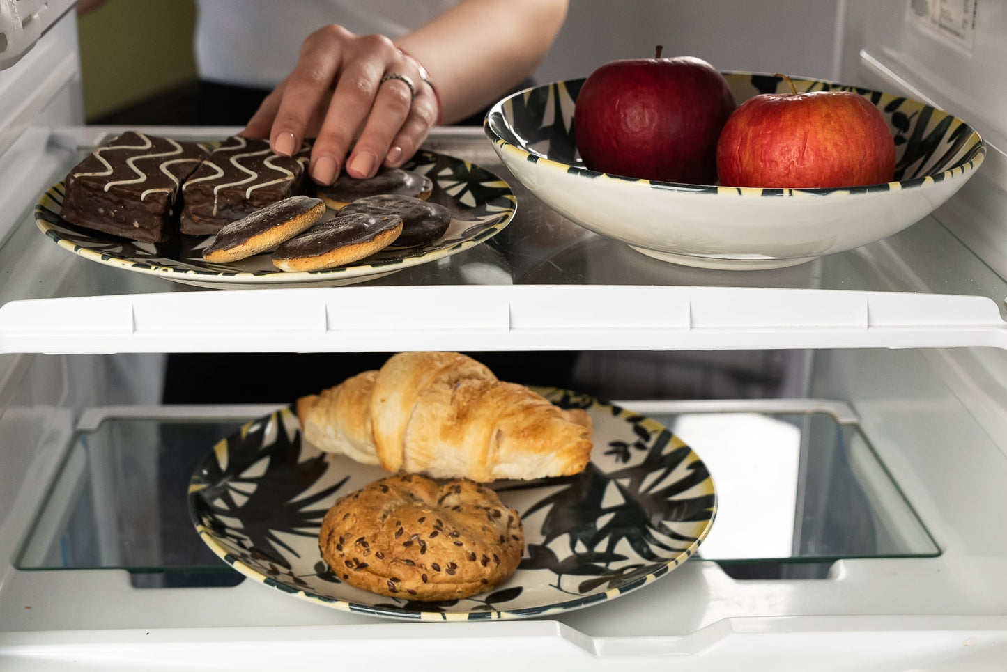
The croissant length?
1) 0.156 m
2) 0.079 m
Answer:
1
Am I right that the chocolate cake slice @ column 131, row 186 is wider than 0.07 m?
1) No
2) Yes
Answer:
1
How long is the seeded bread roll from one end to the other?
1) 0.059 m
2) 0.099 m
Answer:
2
